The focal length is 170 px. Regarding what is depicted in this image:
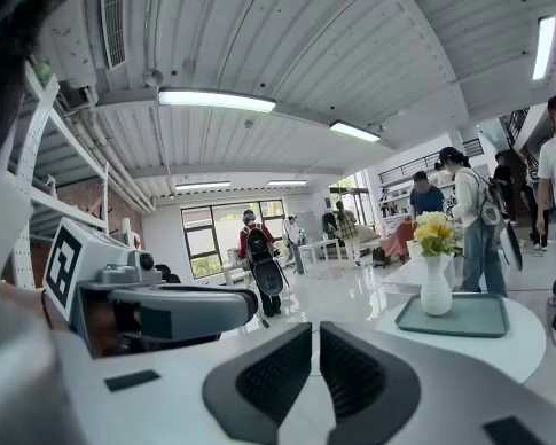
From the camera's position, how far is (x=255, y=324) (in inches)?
81.39

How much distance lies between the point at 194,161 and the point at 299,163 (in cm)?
248.7

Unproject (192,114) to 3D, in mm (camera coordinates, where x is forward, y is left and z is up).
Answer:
(2150, 1216, 1469)

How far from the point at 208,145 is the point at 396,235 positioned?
3.651 metres

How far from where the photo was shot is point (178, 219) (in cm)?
487.1

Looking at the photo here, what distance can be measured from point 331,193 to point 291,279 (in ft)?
9.397

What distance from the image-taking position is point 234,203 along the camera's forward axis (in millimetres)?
5372

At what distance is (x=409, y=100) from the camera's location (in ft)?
6.764

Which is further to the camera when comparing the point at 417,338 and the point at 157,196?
the point at 157,196

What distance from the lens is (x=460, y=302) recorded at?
35.3cm

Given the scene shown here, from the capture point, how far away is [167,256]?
4601 millimetres

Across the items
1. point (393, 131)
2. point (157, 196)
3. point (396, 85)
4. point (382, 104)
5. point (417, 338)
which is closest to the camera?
point (417, 338)

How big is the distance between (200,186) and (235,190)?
175.5cm

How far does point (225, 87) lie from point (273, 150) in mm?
1848

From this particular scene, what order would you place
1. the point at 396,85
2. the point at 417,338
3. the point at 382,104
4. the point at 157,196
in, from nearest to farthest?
the point at 417,338, the point at 396,85, the point at 382,104, the point at 157,196

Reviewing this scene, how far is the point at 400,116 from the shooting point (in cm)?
250.8

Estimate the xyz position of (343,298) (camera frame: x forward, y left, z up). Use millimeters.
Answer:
(2219, -915, -1104)

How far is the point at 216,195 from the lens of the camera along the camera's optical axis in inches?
206.84

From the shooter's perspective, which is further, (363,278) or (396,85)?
(363,278)

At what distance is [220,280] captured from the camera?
4.876m

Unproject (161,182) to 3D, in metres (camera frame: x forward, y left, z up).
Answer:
(3.885, 2.801, 0.955)

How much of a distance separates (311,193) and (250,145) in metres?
2.756

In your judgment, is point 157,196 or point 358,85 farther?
point 157,196
